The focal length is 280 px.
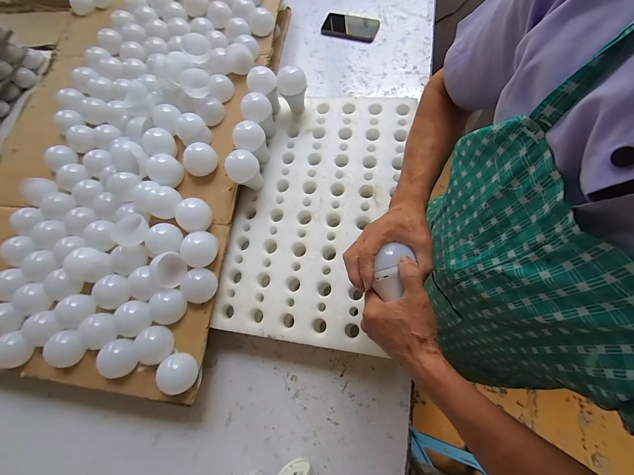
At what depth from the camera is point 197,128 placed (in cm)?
61.3

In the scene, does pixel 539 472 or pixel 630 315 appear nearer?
pixel 630 315

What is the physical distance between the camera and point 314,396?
0.545 metres

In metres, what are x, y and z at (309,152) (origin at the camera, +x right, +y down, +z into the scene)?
(-0.018, -0.192, 0.624)

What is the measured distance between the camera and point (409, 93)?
0.737 meters

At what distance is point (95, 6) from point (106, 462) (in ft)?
4.100

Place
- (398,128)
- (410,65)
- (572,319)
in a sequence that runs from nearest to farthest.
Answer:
(572,319)
(398,128)
(410,65)

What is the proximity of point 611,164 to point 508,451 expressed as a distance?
9.70 inches

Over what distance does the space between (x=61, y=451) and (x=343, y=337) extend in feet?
2.127

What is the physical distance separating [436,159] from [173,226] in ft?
1.612

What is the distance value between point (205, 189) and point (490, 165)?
1.759 ft

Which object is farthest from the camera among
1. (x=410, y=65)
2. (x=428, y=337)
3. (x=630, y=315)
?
(x=410, y=65)

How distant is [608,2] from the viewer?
0.178 meters

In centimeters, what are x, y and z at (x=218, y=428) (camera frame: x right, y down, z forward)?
(-19.9, 38.4, 55.3)

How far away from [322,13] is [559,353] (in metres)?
1.044

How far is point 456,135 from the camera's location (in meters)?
0.390

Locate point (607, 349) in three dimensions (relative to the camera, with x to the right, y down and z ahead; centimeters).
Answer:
(21.9, 8.5, 20.8)

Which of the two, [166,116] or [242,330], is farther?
[166,116]

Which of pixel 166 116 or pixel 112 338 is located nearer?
pixel 112 338

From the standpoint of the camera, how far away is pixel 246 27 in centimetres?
72.5

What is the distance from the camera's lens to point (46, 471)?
0.565 meters

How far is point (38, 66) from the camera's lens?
990 millimetres

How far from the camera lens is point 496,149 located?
253 mm
